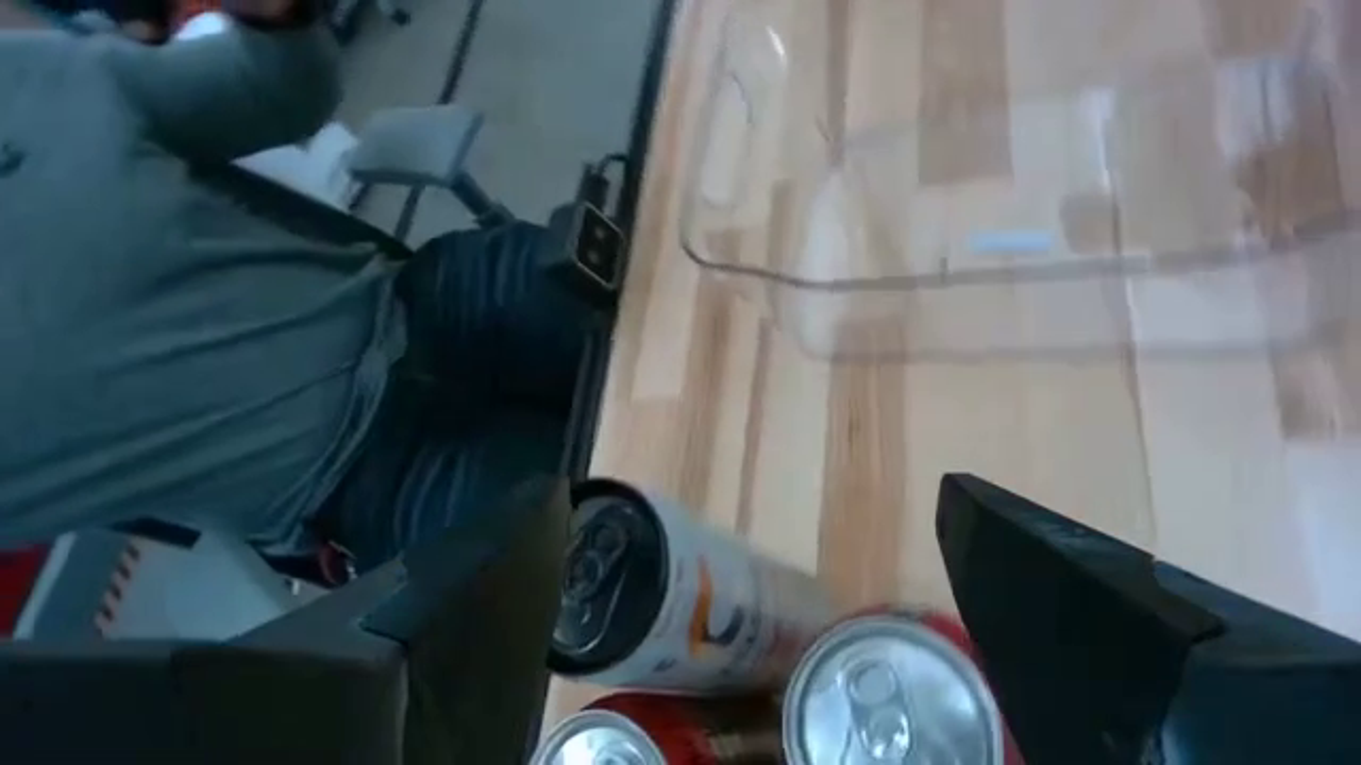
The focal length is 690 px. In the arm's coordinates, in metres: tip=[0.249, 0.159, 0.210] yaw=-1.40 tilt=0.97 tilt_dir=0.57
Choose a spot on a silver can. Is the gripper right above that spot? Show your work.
Silver can: pixel (889, 702)
Where the gripper would land: (910, 609)
Gap right in the image ≈ -0.007 m
Gap up in the image ≈ -0.022 m
Image right, in the arm's axes = (cos(yaw), sin(yaw)) = (cos(-1.40), sin(-1.40)) = (0.170, -0.985)
Image up, in the arm's axes = (-sin(yaw), cos(yaw)) = (0.985, 0.170)
Move = gap right × image right + gap up × image up = -0.007 × (0.170, -0.985) + (-0.022) × (0.985, 0.170) = (-0.023, 0.003) m
Target = tip + move = (0.249, 0.159) + (-0.023, 0.003) = (0.226, 0.162) m
Distance to move = √((-0.023)² + 0.003²) = 0.023 m
Lined up (within 0.02 m)? 0.023 ≥ 0.02, so no
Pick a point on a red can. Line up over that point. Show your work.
Red can: pixel (641, 729)
Where the gripper would land: (910, 609)
Gap right in the image ≈ -0.080 m
Gap up in the image ≈ -0.028 m
Image right, in the arm's axes = (cos(yaw), sin(yaw)) = (cos(-1.40), sin(-1.40)) = (0.170, -0.985)
Image up, in the arm's axes = (-sin(yaw), cos(yaw)) = (0.985, 0.170)
Move = gap right × image right + gap up × image up = -0.080 × (0.170, -0.985) + (-0.028) × (0.985, 0.170) = (-0.041, 0.074) m
Target = tip + move = (0.249, 0.159) + (-0.041, 0.074) = (0.208, 0.233) m
Distance to move = √((-0.041)² + 0.074²) = 0.085 m
Already lined up (within 0.02 m)? 0.085 ≥ 0.02, so no
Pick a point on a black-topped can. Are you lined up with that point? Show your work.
Black-topped can: pixel (692, 617)
Where the gripper would land: (910, 609)
Gap right in the image ≈ -0.054 m
Gap up in the image ≈ -0.001 m
Image right, in the arm's axes = (cos(yaw), sin(yaw)) = (cos(-1.40), sin(-1.40)) = (0.170, -0.985)
Image up, in the arm's axes = (-sin(yaw), cos(yaw)) = (0.985, 0.170)
Move = gap right × image right + gap up × image up = -0.054 × (0.170, -0.985) + (-0.001) × (0.985, 0.170) = (-0.010, 0.053) m
Target = tip + move = (0.249, 0.159) + (-0.010, 0.053) = (0.239, 0.212) m
Distance to move = √((-0.010)² + 0.053²) = 0.054 m
Lined up (within 0.02 m)? 0.054 ≥ 0.02, so no
